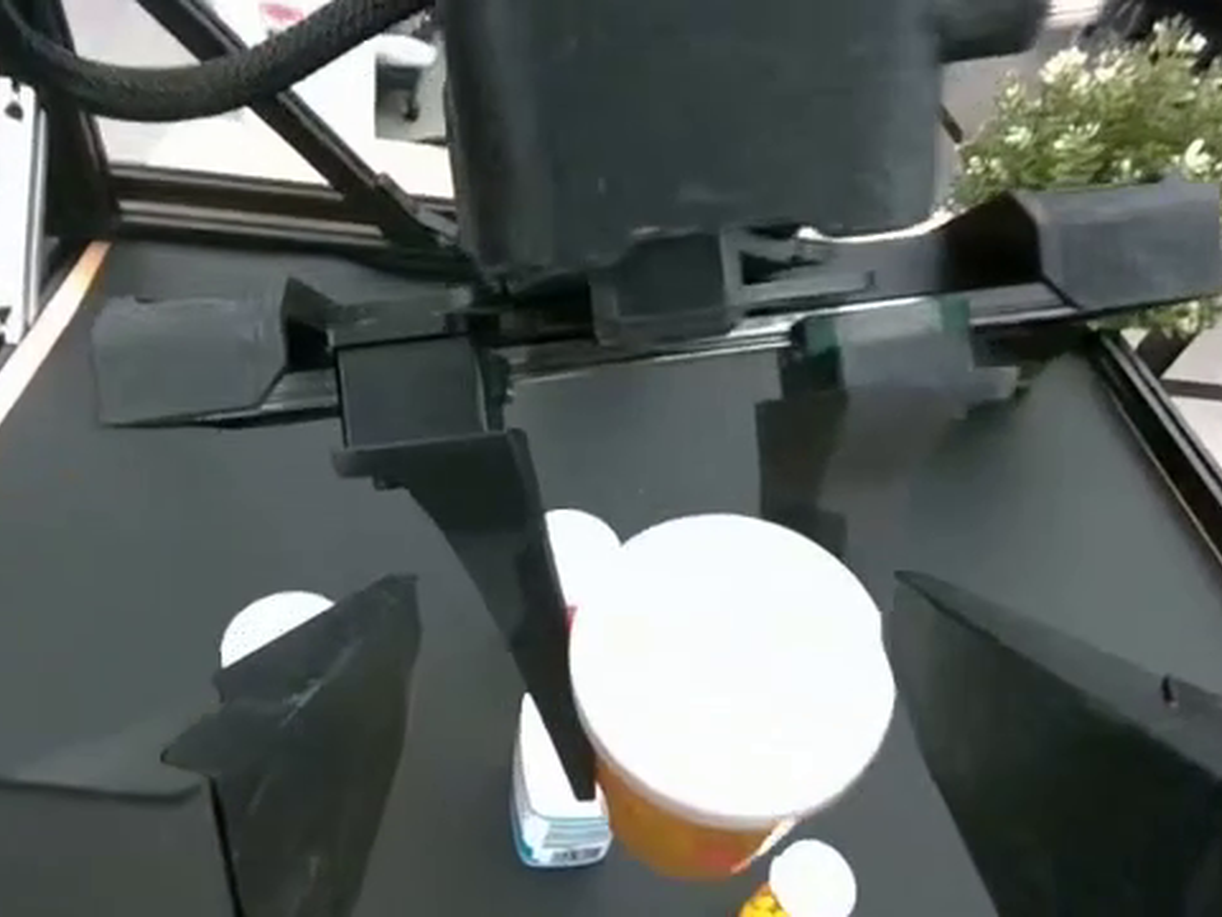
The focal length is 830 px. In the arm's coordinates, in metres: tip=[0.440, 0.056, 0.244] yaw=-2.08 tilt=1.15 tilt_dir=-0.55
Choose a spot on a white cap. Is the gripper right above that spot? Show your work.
White cap: pixel (734, 686)
Going straight down, the gripper lands at: (639, 643)
Offset right in the picture ≈ 0.013 m
Offset up in the picture ≈ -0.007 m
Picture right, in the arm's axes = (cos(yaw), sin(yaw)) = (cos(-2.08), sin(-2.08)) = (-0.487, -0.873)
Picture up, in the arm's axes = (-sin(yaw), cos(yaw)) = (0.873, -0.487)
Move = offset right · picture right + offset up · picture up = 0.013 · (-0.487, -0.873) + (-0.007) · (0.873, -0.487) = (-0.012, -0.008) m
Target = tip + move = (0.440, 0.056) + (-0.012, -0.008) = (0.428, 0.048) m
Distance to move = √((-0.012)² + (-0.008)²) = 0.014 m
Lined up (within 0.02 m)? 0.014 < 0.02, so yes
